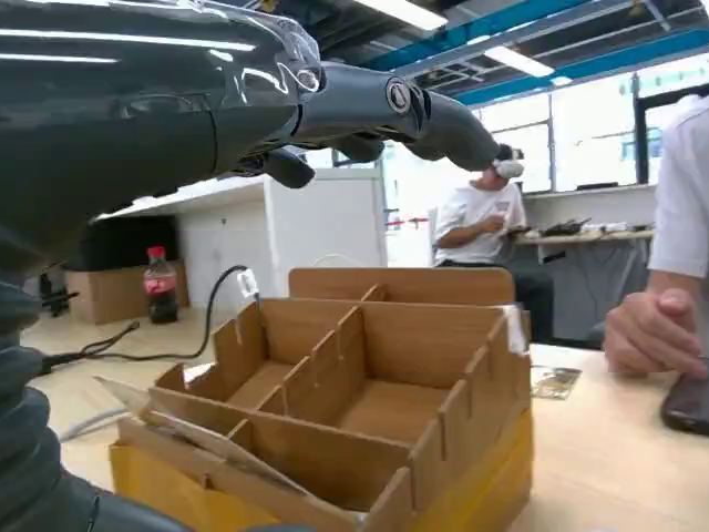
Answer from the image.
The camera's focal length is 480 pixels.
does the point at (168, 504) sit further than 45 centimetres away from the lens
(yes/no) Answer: No.
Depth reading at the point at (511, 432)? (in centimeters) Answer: 25
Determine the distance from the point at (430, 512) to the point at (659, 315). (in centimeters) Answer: 32
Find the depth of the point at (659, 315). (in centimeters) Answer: 40
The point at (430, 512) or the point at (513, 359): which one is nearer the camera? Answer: point at (430, 512)
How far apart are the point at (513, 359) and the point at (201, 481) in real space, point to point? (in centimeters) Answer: 17
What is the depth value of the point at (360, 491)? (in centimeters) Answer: 20
